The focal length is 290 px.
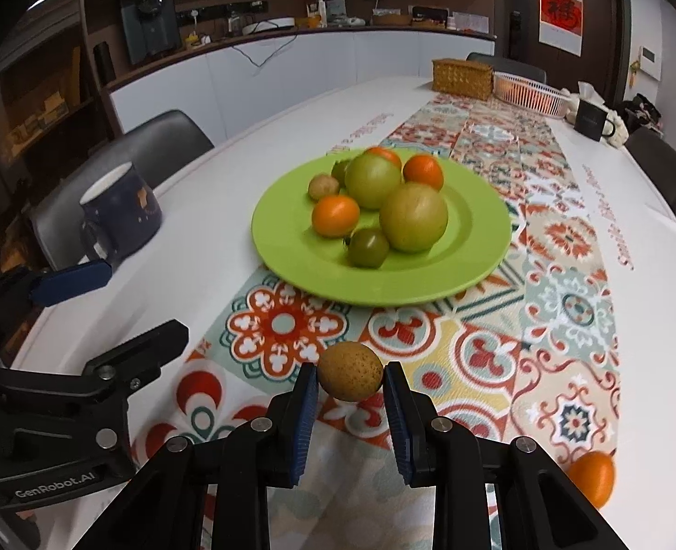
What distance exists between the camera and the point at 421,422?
74 millimetres

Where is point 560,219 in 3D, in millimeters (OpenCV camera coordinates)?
(232, -63, 232)

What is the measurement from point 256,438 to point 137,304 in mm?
216

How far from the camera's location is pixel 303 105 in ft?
1.95

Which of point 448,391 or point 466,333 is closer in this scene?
point 448,391

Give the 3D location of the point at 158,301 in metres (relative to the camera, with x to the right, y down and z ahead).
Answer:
(-0.155, 0.020, 0.212)

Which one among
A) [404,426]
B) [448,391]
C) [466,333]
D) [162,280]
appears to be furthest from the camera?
[162,280]

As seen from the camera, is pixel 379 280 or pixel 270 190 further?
pixel 270 190

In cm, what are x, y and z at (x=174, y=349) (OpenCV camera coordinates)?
(-7.1, 3.1, 10.7)

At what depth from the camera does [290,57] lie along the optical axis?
1069 mm

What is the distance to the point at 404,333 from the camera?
168mm

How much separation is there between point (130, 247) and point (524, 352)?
0.37m

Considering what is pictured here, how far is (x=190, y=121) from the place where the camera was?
0.45 meters

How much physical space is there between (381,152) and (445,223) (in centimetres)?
11.0

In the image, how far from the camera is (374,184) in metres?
0.22

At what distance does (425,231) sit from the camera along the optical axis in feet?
0.60

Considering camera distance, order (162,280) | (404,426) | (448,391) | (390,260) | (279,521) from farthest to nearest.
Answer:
(162,280) → (390,260) → (448,391) → (279,521) → (404,426)

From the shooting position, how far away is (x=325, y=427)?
0.444 feet

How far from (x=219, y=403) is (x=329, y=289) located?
9.6cm

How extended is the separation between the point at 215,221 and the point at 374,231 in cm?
18.0

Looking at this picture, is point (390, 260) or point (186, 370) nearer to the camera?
point (186, 370)

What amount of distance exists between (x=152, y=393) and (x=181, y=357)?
3.5 centimetres

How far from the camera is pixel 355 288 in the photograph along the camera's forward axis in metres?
0.17
